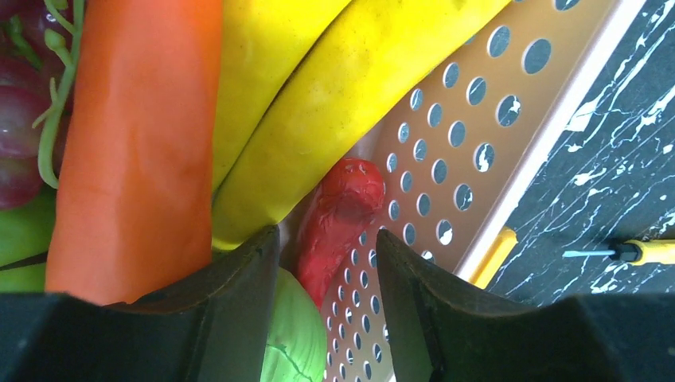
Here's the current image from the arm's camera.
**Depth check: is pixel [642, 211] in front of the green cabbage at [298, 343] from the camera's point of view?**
no

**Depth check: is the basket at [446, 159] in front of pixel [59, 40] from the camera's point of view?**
no

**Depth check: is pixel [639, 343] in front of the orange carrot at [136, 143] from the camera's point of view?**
yes

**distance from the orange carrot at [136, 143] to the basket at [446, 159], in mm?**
93 mm

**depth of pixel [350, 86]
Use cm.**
11.3 cm

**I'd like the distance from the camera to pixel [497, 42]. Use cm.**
9.9 cm

